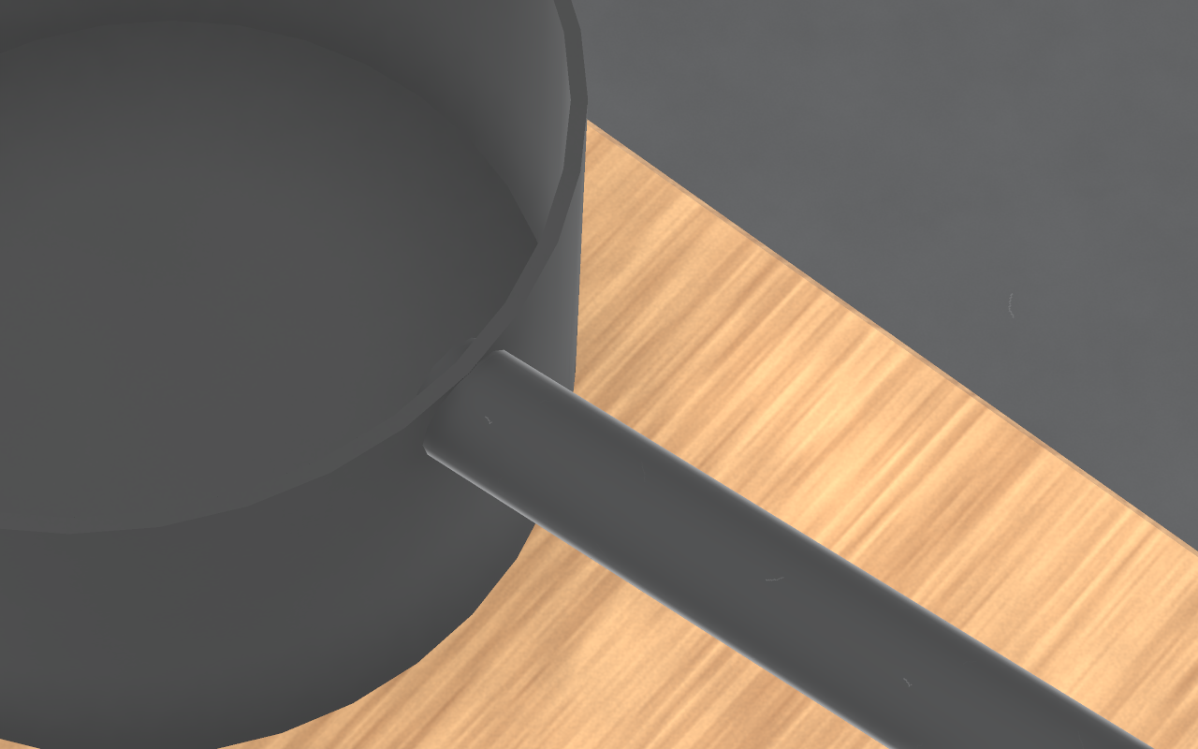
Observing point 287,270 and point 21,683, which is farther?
point 287,270

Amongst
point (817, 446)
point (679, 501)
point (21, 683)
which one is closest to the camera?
point (679, 501)

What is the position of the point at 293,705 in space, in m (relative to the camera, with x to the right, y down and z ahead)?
(-0.056, 0.061, 0.739)

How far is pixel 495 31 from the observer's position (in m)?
0.762

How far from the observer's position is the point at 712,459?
0.776 metres

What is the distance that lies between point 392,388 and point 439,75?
65 mm

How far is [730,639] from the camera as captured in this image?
2.133ft

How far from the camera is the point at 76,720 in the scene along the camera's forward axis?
0.731 metres

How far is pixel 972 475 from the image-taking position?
2.541 ft

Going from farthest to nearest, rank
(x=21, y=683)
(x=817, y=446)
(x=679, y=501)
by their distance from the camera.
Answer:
(x=817, y=446), (x=21, y=683), (x=679, y=501)

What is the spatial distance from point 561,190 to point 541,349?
0.106 ft

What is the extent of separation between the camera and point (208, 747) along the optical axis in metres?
0.744

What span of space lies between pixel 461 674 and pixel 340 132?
4.75 inches

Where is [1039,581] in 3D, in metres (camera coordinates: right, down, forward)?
(0.083, 0.039, 0.763)

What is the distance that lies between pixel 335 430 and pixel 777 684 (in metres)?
0.099

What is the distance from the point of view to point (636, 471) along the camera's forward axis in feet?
2.165

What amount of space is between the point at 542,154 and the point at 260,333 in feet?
0.223

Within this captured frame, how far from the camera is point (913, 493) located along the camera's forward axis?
77.2 centimetres

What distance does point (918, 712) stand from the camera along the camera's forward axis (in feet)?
2.061

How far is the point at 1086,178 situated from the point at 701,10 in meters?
0.176

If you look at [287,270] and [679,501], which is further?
[287,270]

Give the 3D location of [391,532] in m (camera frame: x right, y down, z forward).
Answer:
(-0.036, 0.027, 0.701)
